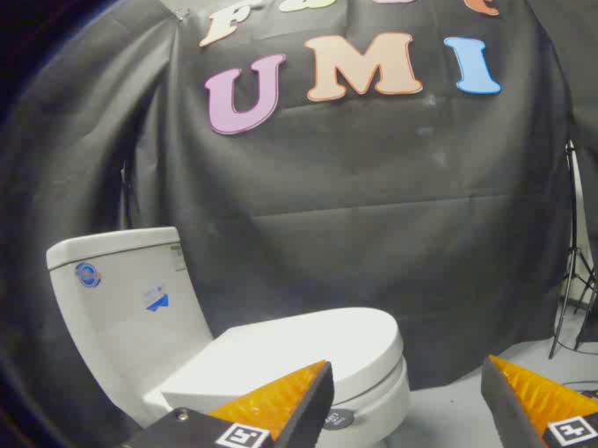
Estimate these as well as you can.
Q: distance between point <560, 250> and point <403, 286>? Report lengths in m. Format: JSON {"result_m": 0.578}
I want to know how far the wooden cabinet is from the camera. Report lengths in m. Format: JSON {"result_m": null}
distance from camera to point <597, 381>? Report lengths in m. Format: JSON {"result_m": 0.406}
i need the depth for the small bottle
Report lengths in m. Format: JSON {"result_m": null}
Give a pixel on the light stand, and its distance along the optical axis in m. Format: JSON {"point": [573, 271], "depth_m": 0.702}
